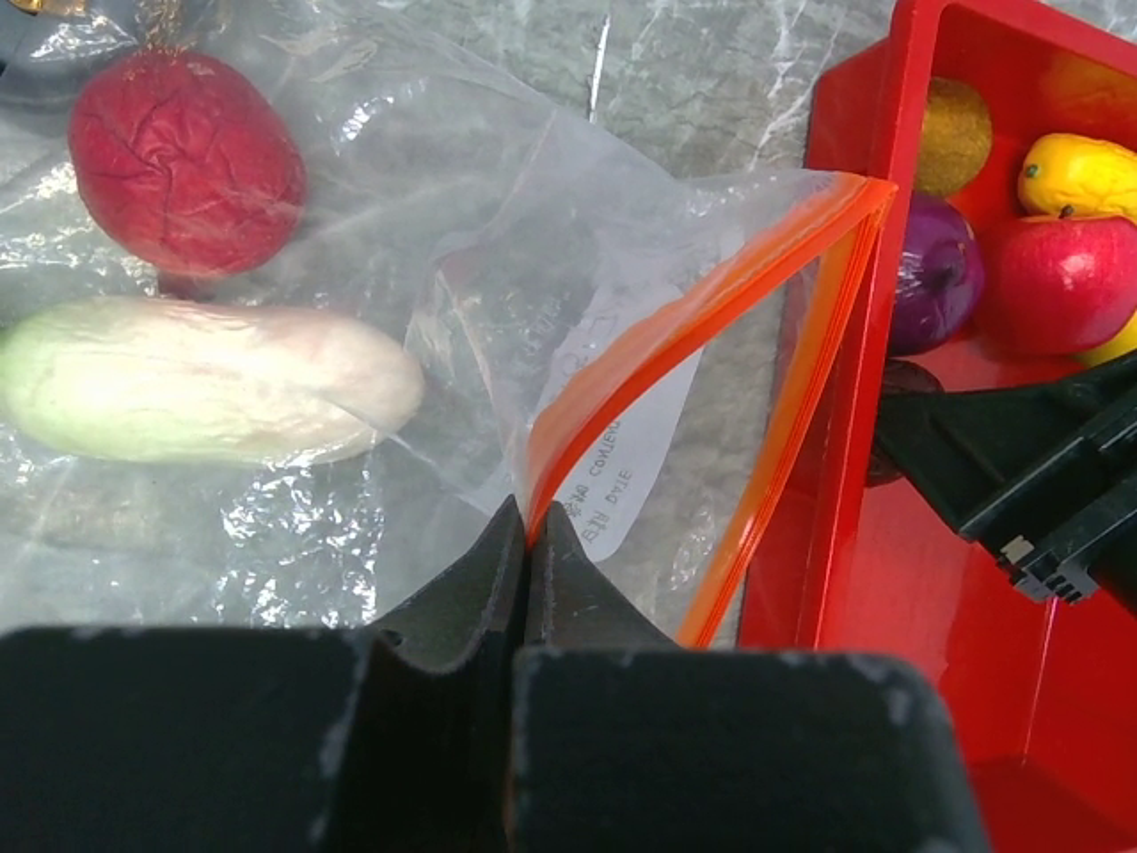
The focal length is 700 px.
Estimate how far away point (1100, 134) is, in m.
0.375
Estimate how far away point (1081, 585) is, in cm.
25.8
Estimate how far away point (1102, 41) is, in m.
0.306
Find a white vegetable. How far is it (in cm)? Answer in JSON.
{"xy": [109, 377], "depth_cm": 22.6}
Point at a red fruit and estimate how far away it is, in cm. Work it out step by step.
Position in the image: (190, 176)
Edges: (109, 233), (262, 97)
Size in pixels = sqrt((262 - 109)**2 + (233 - 97)**2) = 205 px
True size ~ 6.6 cm
Depth = focal length * true size / size in pixels = 700 * 6.6 / 205 = 22.5 cm
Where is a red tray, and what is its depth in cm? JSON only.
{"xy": [1068, 679], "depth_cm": 44.6}
